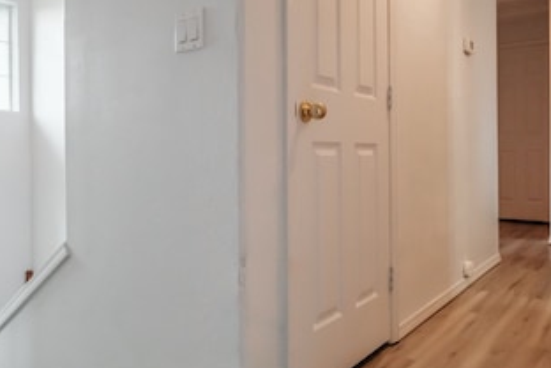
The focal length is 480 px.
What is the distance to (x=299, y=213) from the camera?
151cm

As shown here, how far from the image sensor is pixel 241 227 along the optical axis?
1.31 m

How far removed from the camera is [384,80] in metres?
1.98

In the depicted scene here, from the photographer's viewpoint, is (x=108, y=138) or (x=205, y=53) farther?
(x=108, y=138)

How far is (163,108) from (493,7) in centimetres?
298

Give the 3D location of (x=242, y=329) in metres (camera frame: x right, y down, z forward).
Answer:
(-0.09, 0.39, 1.33)

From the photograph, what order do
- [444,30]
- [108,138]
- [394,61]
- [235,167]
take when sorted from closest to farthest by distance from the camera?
[235,167] → [108,138] → [394,61] → [444,30]

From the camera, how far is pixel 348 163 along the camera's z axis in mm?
1756

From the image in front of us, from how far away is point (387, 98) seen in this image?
6.59 ft

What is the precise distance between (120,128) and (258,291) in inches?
27.9

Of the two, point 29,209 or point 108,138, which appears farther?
point 29,209

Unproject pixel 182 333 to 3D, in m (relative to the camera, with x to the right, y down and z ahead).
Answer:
(-0.27, 0.43, 1.44)

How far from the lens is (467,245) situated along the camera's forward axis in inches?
116

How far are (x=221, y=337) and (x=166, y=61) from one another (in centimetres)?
82

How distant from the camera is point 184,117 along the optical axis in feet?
4.61

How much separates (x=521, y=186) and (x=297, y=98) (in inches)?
205

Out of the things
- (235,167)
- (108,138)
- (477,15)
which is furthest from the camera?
(477,15)

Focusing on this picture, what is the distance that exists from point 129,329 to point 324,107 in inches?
37.7

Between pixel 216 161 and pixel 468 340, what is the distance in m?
1.49

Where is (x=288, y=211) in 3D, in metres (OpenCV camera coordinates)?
(0.04, 0.08, 1.46)

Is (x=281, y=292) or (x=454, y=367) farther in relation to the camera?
(x=454, y=367)

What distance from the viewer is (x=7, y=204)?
13.7 ft

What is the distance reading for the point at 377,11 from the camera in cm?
192
